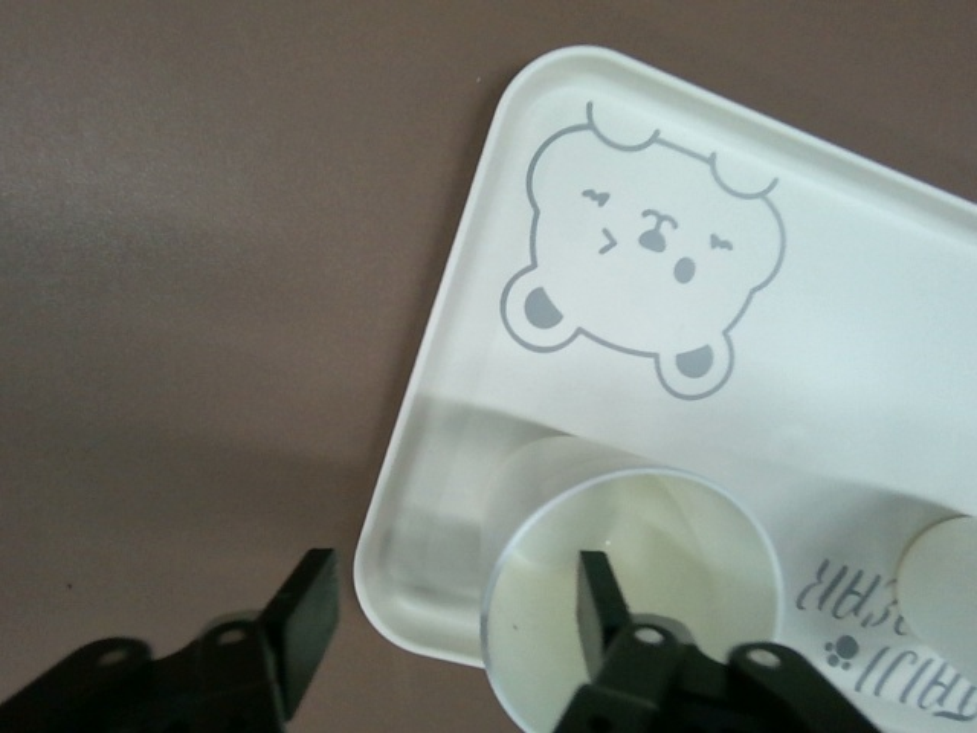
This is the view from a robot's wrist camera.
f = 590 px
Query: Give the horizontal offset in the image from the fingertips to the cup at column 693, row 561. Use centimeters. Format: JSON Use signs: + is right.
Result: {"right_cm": 7.4}
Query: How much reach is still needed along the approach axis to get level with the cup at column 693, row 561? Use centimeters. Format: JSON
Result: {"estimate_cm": 2.3}
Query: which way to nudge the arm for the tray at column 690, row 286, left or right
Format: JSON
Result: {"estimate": "right"}
